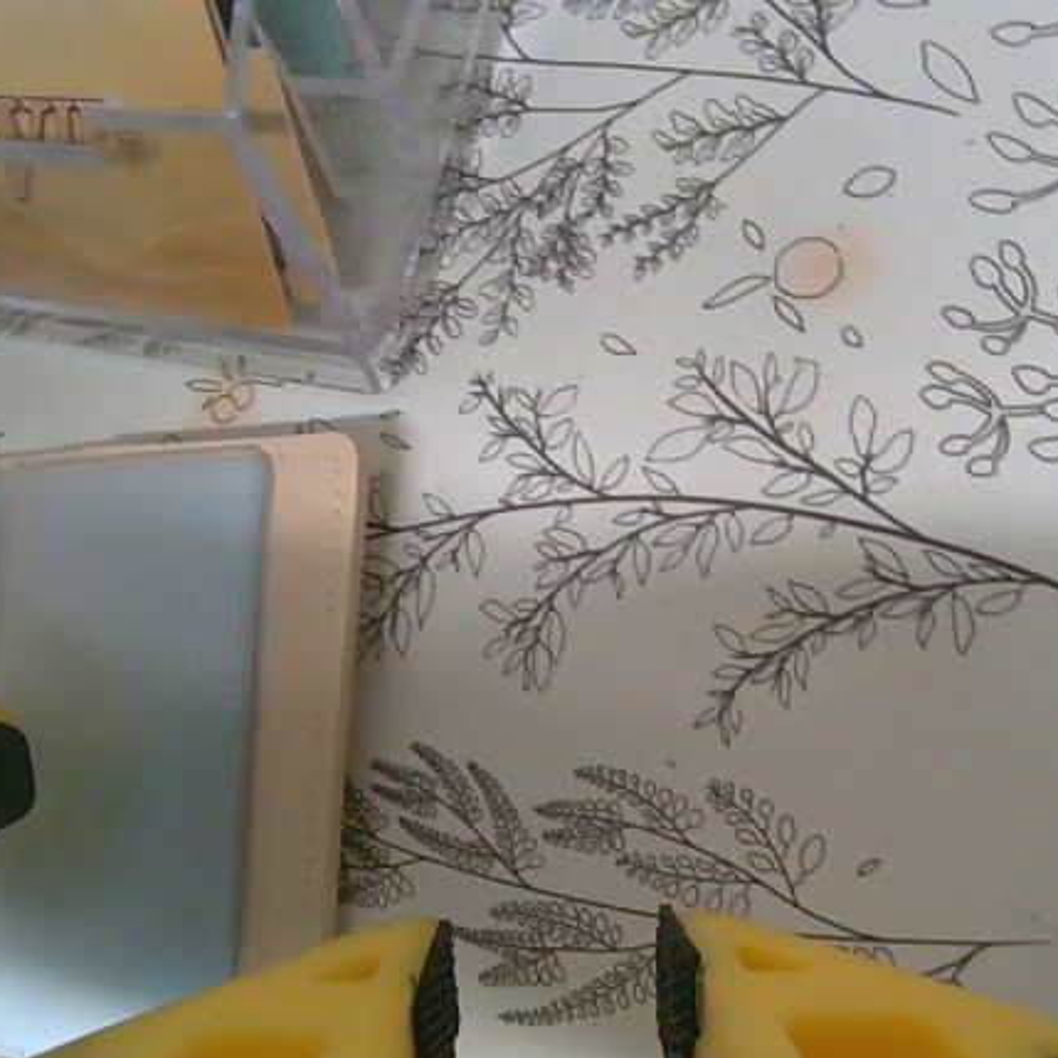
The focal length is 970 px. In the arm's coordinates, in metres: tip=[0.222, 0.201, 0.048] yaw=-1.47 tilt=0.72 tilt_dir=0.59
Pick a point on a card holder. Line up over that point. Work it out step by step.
Card holder: at (151, 602)
Going straight down, the gripper lands at: (657, 908)
Offset right in the picture ≈ -0.078 m
Offset up in the picture ≈ 0.045 m
Picture right, in the arm's axes = (cos(yaw), sin(yaw)) = (cos(-1.47), sin(-1.47)) = (0.101, -0.995)
Picture up, in the arm's axes = (-sin(yaw), cos(yaw)) = (0.995, 0.101)
Move = offset right * picture right + offset up * picture up = -0.078 * (0.101, -0.995) + 0.045 * (0.995, 0.101) = (0.037, 0.082) m
Target = tip + move = (0.222, 0.201) + (0.037, 0.082) = (0.259, 0.283) m
Length of the move = sqrt(0.037^2 + 0.082^2) = 0.090 m
Lined up to begin with (within 0.02 m)? 0.090 >= 0.02, so no
